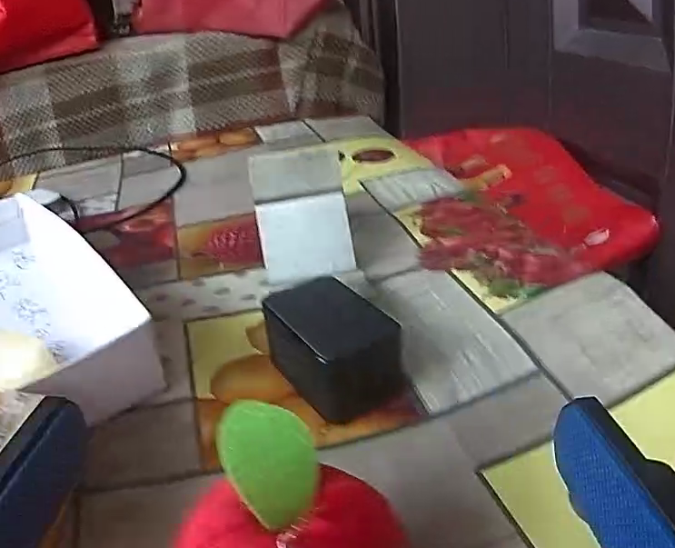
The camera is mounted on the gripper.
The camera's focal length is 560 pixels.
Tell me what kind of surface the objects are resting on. They are on a table covered with a patchwork-patterned cloth printed with fruit.
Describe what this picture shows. A gripper with blue fingers is over a cluttered table, with a red plush object with a green leaf between the fingers, a black box ahead, an open white box to the left and a red bag to the right.
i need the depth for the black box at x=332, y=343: Roughly 217 millimeters from the viewpoint.
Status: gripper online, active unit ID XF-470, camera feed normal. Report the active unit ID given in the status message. The active unit ID is XF-470.
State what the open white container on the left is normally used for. Holding or storing things
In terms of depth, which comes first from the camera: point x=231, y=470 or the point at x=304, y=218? Point x=231, y=470 is nearer.
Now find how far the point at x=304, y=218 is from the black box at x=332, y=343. Estimated: 119 millimeters.
